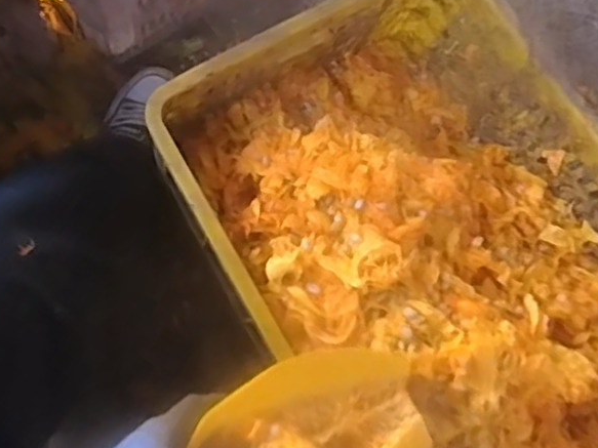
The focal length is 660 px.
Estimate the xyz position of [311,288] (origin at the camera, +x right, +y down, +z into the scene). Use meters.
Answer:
(0.005, 0.051, 0.576)

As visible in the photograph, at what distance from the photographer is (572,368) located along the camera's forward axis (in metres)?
0.64

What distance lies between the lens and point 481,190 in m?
0.68

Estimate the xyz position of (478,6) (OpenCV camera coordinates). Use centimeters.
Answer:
(16.9, -21.5, 66.9)

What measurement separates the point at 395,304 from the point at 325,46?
274mm

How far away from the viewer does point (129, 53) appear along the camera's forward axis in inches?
33.07

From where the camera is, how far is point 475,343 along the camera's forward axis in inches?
22.21

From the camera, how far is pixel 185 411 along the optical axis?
0.46 metres

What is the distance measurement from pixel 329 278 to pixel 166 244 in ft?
0.89

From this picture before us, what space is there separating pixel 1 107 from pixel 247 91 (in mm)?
354

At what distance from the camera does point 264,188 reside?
0.61 m

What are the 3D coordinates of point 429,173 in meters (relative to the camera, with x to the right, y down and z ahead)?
(0.108, -0.048, 0.616)

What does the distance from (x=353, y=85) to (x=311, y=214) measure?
0.691ft

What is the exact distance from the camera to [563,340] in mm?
687

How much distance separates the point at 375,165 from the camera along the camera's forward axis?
1.930 feet

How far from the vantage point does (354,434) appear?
499 mm

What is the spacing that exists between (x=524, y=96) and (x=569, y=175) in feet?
0.28
